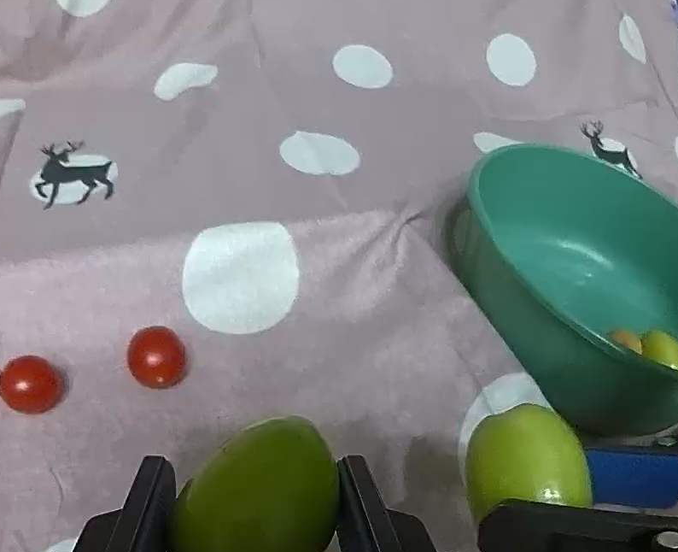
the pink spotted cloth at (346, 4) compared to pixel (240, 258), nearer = pixel (240, 258)
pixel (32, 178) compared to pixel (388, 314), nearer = pixel (388, 314)
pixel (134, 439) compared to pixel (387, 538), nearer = pixel (387, 538)
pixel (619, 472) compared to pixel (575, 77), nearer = pixel (619, 472)
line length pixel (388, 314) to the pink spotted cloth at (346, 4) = 0.449 m
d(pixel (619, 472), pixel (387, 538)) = 0.093 m
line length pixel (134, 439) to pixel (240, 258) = 0.117 m
